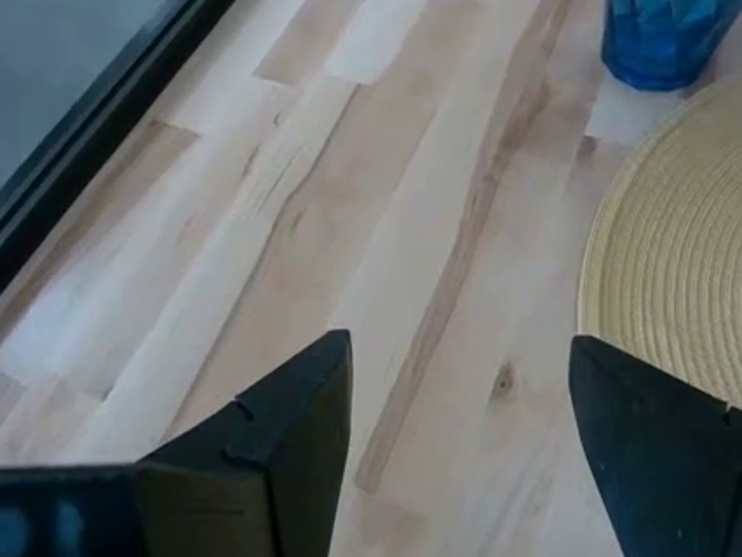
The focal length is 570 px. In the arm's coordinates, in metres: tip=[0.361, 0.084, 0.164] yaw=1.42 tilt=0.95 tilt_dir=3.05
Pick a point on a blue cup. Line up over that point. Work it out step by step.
Blue cup: at (673, 11)
Where the gripper would land: (472, 510)
Offset right in the picture ≈ 0.116 m
Offset up in the picture ≈ 0.223 m
Picture right, in the arm's axes = (cos(yaw), sin(yaw)) = (cos(1.42), sin(1.42)) = (0.150, 0.989)
Picture up, in the arm's axes = (-sin(yaw), cos(yaw)) = (-0.989, 0.150)
Move = offset right × picture right + offset up × picture up = 0.116 × (0.150, 0.989) + 0.223 × (-0.989, 0.150) = (-0.203, 0.148) m
Goal = tip + move = (0.361, 0.084) + (-0.203, 0.148) = (0.158, 0.232) m
Length of the move = √((-0.203)² + 0.148²) = 0.251 m
Lined up already (within 0.02 m)? 0.251 ≥ 0.02, so no
